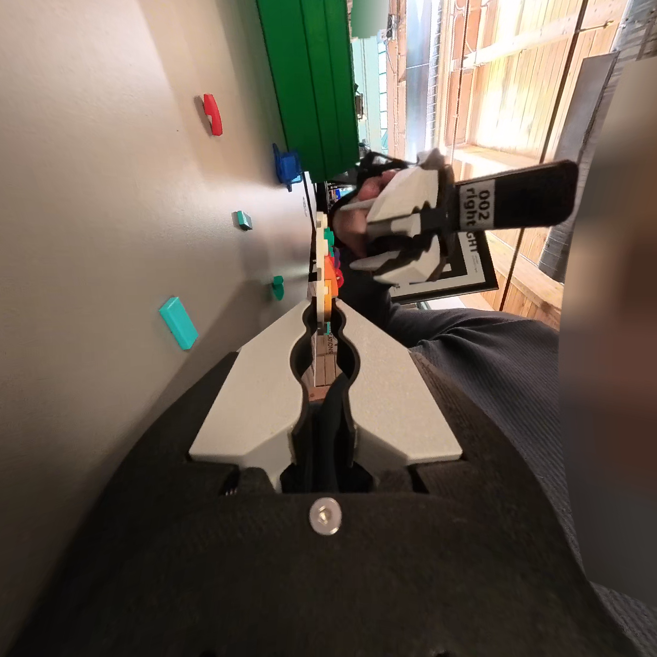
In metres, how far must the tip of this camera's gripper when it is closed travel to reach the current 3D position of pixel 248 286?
0.05

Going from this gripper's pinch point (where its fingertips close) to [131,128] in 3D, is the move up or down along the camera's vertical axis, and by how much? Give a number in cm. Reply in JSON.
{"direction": "up", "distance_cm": 4.6}

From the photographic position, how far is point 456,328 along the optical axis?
0.36 metres

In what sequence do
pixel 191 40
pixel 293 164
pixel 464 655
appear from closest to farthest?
pixel 464 655 → pixel 191 40 → pixel 293 164

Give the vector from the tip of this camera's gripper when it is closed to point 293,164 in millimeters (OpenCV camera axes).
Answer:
(-41, -176, 168)

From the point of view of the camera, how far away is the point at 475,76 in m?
4.67

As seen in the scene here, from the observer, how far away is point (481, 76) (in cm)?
450.2

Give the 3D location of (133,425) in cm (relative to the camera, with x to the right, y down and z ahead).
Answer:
(-5.0, 2.5, 7.0)

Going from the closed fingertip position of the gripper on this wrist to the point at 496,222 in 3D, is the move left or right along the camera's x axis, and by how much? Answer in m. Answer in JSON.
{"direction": "right", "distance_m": 0.142}

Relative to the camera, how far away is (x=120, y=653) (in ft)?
0.12

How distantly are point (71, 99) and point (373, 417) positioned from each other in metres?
0.11

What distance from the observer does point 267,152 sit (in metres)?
0.27

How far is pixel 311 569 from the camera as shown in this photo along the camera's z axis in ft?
0.14

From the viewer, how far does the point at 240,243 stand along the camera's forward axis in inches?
6.37

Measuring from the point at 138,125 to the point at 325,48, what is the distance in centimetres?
37.0

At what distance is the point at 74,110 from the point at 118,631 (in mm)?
103

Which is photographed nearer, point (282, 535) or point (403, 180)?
point (282, 535)

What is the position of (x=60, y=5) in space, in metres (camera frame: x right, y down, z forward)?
(-0.064, -0.077, 0.066)

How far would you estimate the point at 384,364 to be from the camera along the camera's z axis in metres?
0.09

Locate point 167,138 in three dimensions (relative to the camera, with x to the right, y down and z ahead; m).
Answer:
(-0.060, -0.071, 0.103)

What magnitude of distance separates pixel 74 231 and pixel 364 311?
360 millimetres

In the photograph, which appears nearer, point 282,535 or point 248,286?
point 282,535

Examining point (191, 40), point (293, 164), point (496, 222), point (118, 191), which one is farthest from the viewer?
point (293, 164)

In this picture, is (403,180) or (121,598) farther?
(403,180)

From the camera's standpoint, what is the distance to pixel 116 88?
0.08 metres

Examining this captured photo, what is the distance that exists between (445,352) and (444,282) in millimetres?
444

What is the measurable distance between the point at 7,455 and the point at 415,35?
6.86 metres
